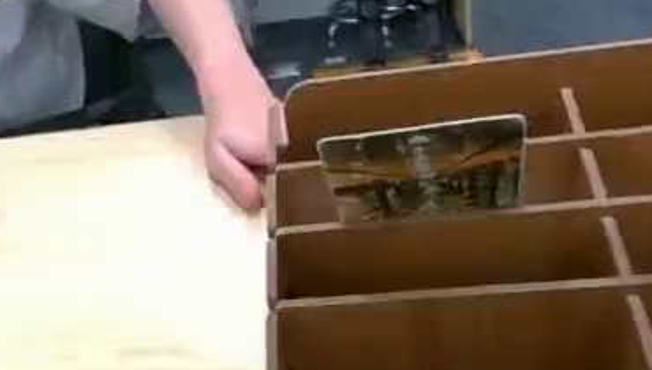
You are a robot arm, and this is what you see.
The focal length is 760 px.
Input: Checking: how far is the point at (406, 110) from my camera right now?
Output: It's roughly 10.6 in from the lens.
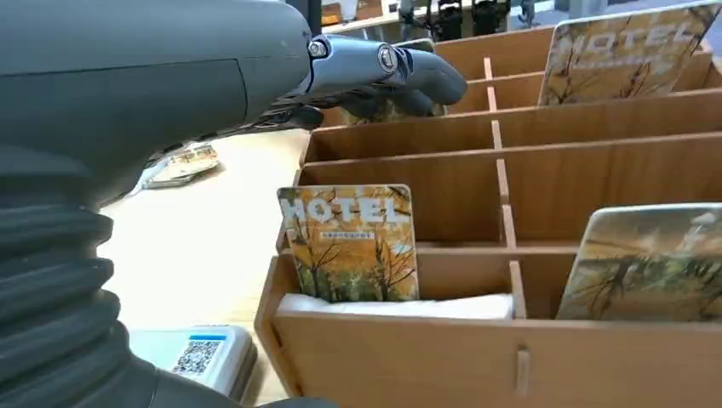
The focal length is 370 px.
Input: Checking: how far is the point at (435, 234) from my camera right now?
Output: It's roughly 7.9 in from the lens.
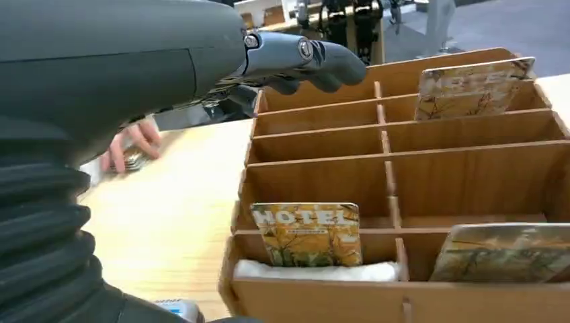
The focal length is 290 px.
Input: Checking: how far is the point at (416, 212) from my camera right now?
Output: It's roughly 7.9 in from the lens.
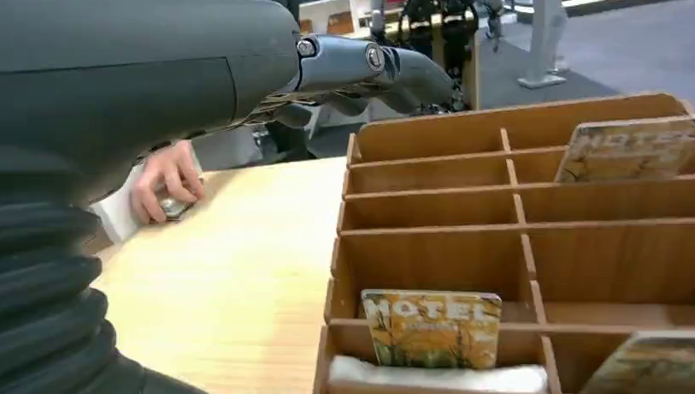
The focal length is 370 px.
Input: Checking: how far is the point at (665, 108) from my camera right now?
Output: It's roughly 7.9 in from the lens.
